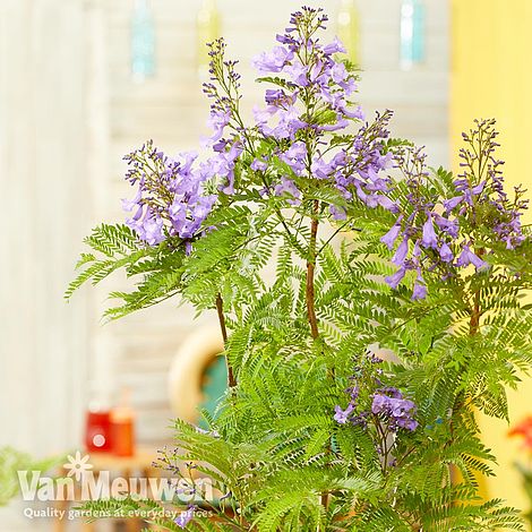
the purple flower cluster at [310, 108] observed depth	1.63 meters
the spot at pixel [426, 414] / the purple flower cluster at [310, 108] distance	0.32 meters
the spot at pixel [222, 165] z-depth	1.64 meters
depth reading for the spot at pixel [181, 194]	1.65 meters
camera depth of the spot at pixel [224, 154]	1.65 meters
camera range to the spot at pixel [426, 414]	1.64 meters
